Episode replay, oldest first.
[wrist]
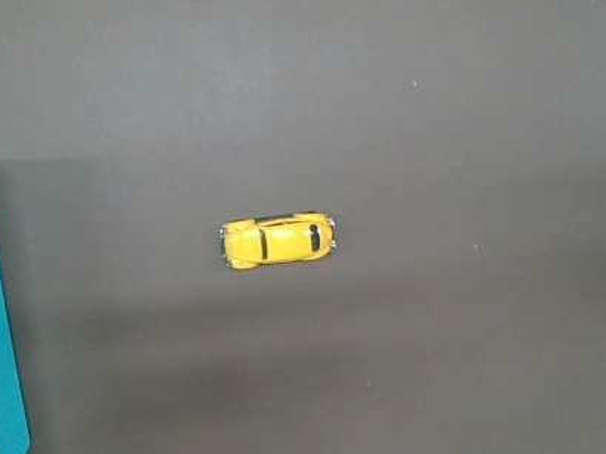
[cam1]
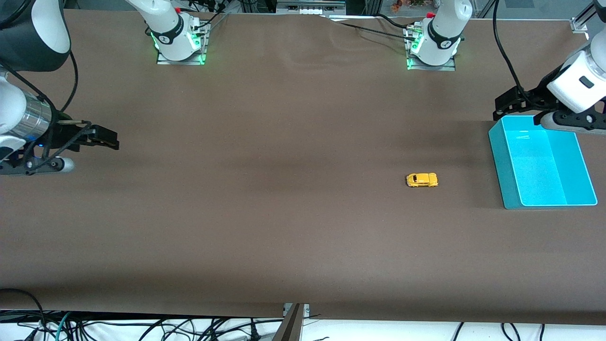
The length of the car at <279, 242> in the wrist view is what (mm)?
approx. 107 millimetres
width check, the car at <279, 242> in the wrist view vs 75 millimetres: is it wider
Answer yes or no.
no
